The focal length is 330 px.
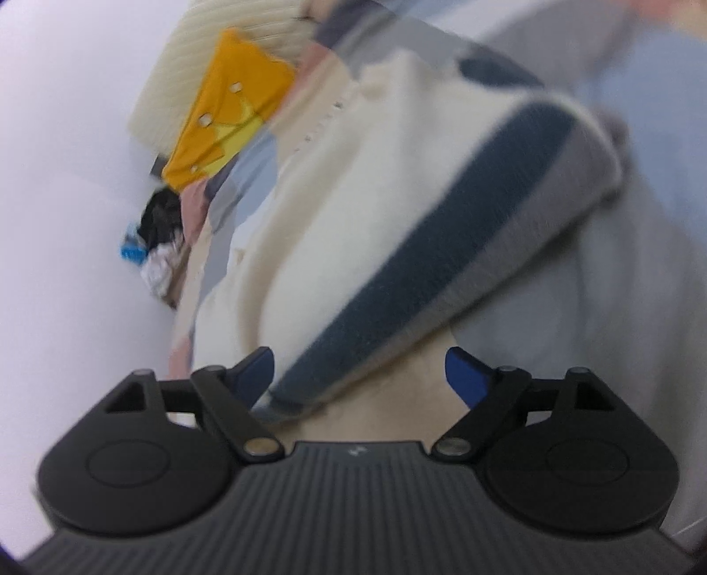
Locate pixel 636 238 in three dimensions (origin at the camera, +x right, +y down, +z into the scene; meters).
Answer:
(0.144, -0.018, 0.123)

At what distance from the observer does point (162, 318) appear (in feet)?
4.298

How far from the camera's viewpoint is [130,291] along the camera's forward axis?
1243mm

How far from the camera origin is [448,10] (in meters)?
0.397

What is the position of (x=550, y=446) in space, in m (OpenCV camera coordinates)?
(0.038, 0.035, 0.050)

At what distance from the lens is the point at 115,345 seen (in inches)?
42.47

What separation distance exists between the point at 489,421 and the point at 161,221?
1487 millimetres

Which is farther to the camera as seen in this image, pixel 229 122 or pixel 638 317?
pixel 229 122

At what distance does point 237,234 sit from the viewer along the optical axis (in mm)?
643

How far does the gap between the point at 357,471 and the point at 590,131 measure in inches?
6.70

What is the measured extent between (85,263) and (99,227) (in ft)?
0.750

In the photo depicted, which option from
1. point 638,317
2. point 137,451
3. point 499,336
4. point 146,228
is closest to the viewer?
point 137,451

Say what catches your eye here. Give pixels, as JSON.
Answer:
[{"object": "garment", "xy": [376, 199]}]

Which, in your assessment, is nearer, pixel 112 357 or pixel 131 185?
pixel 112 357

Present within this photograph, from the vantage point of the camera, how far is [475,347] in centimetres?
17.9

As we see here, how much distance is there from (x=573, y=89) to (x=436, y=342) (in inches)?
8.67

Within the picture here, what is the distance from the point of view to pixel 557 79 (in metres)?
0.197

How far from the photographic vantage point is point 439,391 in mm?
181
